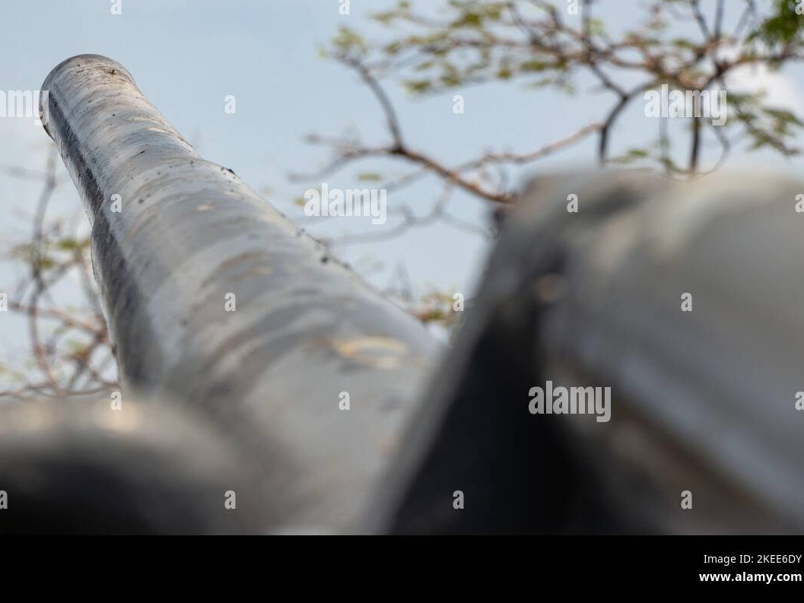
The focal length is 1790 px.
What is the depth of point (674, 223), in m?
1.288
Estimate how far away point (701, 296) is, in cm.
124.7
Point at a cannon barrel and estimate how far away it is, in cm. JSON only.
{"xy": [239, 304], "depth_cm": 194.1}
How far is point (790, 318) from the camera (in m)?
1.217
